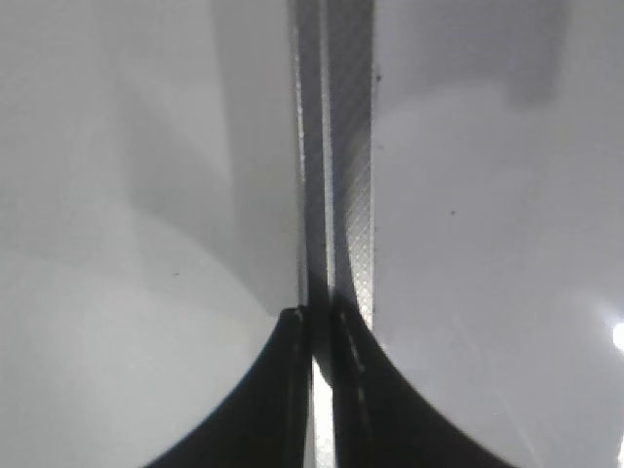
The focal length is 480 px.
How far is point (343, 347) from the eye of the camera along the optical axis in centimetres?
9.7

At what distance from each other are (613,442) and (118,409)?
0.165 metres

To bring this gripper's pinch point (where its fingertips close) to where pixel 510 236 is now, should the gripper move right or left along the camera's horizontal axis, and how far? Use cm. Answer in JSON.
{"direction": "right", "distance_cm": 5.3}

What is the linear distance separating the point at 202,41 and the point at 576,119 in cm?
9.5

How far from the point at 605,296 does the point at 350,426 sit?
0.108 m

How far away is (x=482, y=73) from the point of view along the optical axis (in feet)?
0.386

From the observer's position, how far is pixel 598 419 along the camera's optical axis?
164mm

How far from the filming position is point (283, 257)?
13.2 centimetres

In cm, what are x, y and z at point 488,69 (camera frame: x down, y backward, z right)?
(-3.6, -11.7, 4.3)

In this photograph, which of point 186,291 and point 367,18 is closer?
point 367,18

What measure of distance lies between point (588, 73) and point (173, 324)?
0.127 m

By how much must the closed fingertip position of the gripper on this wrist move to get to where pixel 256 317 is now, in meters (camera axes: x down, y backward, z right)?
(-0.007, -0.018, -0.019)

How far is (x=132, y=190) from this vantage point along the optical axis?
0.122 meters

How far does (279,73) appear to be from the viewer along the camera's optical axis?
114 mm

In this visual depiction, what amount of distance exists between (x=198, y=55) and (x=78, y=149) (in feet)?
0.124

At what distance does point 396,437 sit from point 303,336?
0.125ft

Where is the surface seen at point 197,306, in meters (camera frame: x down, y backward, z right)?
(0.025, -0.136, -0.032)

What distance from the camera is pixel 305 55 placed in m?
0.112

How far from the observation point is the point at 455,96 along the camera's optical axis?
4.69 inches

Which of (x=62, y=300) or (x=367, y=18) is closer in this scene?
(x=367, y=18)

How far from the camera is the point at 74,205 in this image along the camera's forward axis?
0.403ft

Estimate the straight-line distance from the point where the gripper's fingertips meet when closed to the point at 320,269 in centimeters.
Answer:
2.3

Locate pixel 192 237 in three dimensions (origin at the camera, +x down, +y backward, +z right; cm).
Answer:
(0.5, -12.8, -3.2)

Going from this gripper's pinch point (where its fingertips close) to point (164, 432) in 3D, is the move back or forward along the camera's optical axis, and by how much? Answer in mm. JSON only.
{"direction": "forward", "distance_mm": 31}
